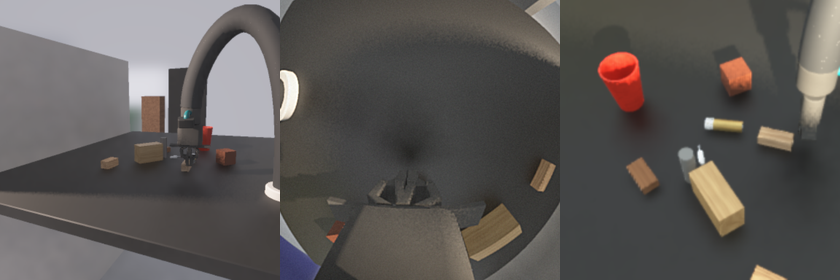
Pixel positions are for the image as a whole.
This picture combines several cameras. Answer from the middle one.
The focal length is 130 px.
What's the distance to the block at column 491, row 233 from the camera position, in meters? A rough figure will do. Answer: 0.15 m.
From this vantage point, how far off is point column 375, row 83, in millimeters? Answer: 138 mm.
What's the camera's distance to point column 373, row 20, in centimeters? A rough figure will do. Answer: 12 cm.
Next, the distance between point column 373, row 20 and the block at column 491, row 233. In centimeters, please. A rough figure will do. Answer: 37 cm.
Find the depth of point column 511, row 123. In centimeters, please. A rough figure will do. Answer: 16 cm.
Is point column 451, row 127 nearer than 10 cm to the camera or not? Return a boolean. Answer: False
